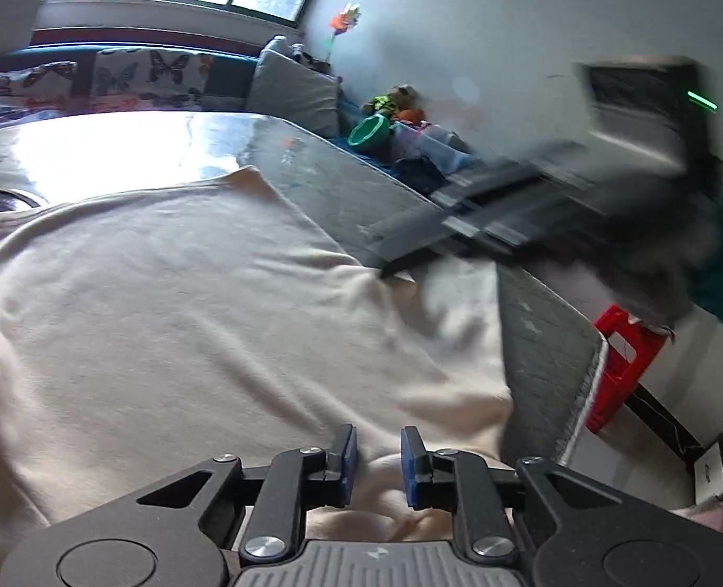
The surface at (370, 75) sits 2.39 m from the camera.
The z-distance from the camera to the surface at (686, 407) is 1.52 m.
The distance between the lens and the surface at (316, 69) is 2.33 m.
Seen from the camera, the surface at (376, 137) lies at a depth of 2.02 m.
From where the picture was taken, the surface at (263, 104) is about 1.98 m away.
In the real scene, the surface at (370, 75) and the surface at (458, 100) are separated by 0.70 m, point to point.
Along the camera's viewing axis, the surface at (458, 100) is 2.06 m out.
